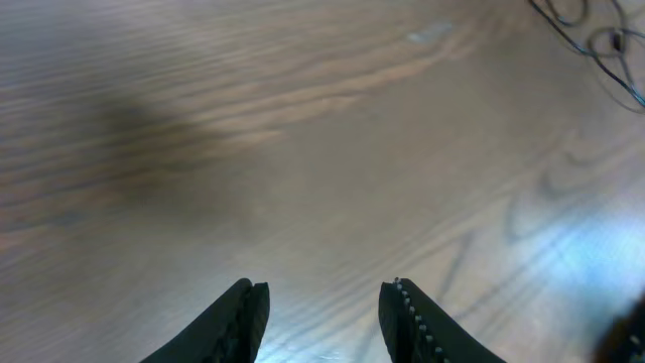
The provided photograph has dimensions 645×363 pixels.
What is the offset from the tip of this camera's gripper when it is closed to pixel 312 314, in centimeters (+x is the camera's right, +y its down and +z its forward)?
(-0.9, 7.4, 17.0)

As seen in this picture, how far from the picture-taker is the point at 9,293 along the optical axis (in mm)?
204

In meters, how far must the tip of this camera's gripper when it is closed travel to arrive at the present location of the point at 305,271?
0.183

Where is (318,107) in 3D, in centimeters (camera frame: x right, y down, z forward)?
(-0.6, -7.3, 32.2)

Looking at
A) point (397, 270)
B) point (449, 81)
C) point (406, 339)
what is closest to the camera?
point (406, 339)

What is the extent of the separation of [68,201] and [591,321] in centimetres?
52.5

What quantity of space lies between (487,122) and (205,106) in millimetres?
325

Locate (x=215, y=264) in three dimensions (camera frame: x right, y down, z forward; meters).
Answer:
(-0.084, 0.063, 0.250)

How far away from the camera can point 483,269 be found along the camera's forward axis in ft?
1.105

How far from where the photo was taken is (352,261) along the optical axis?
29.0 centimetres

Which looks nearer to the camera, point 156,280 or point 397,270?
point 156,280

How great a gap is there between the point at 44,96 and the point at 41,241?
0.108 meters

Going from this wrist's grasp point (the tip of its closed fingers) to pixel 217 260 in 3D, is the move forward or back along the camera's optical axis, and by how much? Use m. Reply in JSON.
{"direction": "forward", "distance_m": 0.156}

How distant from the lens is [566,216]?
15.90 inches

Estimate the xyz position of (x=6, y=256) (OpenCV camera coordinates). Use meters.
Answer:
(-0.204, 0.048, 0.208)

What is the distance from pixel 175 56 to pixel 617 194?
577 millimetres

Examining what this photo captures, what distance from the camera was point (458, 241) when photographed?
0.335 metres

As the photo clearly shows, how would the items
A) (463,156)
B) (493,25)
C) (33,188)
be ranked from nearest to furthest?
(33,188)
(463,156)
(493,25)

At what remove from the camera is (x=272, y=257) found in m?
0.267

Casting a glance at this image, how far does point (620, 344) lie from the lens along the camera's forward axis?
374 millimetres

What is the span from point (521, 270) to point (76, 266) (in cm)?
40.8

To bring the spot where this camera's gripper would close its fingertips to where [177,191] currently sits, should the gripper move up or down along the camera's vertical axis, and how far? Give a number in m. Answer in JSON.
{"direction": "up", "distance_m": 0.026}

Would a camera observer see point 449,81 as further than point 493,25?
No

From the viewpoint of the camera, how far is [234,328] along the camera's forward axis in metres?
0.076

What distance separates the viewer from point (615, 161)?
47.1 centimetres

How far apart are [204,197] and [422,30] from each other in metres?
0.330

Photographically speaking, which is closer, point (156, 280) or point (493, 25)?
point (156, 280)
